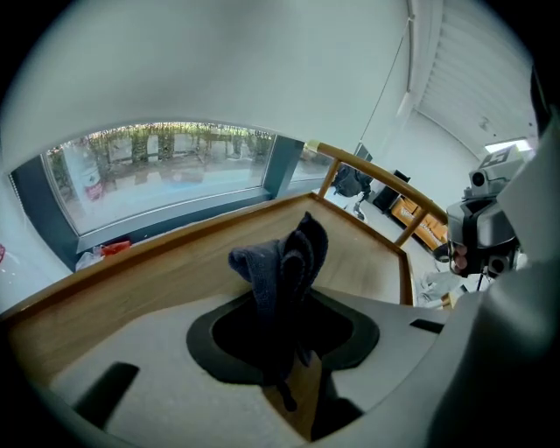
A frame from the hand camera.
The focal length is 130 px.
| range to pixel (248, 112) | 27.5cm |
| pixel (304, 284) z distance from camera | 7.9cm |
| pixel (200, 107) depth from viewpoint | 19.8cm |
